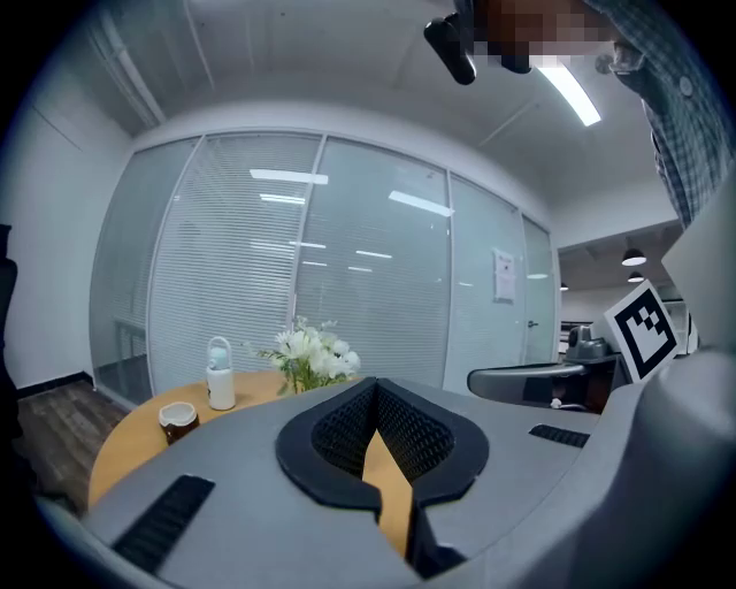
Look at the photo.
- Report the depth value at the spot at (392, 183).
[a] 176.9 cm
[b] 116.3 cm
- [b] 116.3 cm
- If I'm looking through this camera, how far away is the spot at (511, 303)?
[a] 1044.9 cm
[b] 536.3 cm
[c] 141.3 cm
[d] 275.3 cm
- [c] 141.3 cm
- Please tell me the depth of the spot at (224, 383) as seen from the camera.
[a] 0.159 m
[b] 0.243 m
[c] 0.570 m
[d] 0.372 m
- [d] 0.372 m
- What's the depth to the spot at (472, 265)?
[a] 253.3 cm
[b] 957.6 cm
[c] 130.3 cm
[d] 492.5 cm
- [c] 130.3 cm
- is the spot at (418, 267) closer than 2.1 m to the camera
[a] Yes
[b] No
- [a] Yes
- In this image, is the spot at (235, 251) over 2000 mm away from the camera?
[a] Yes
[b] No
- [b] No
